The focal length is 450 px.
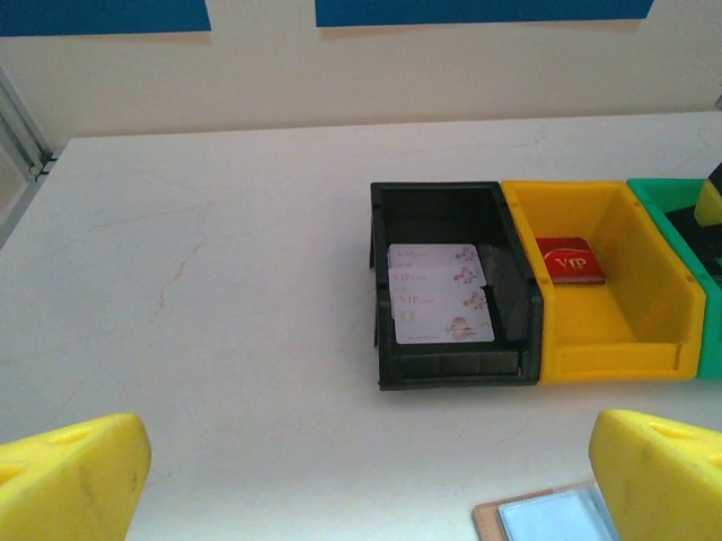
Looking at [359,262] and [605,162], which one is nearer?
[359,262]

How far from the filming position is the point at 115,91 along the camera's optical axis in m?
0.568

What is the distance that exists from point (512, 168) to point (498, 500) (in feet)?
1.293

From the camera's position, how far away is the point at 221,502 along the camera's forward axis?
30.1cm

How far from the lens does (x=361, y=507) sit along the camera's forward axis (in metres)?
0.299

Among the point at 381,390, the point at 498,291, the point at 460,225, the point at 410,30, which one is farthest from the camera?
the point at 410,30

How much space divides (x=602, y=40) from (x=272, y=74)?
0.434 metres

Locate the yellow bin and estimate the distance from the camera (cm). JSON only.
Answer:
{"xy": [666, 327], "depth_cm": 34.2}

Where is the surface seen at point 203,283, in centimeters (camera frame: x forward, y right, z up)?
(43.1, -15.4, -1.3)

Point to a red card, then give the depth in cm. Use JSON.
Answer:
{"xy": [570, 260], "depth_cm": 42.7}

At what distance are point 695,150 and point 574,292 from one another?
346 mm

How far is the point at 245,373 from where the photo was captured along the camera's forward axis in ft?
1.201

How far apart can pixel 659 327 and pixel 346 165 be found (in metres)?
0.376

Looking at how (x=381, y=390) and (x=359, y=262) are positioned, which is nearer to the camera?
(x=381, y=390)

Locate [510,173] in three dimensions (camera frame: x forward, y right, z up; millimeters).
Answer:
(548, 184, 120)

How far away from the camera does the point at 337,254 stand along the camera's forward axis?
45.8cm

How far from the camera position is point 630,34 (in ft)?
1.879

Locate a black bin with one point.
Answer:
(389, 293)

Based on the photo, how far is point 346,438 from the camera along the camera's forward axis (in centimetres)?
33.0

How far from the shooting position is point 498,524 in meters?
0.290
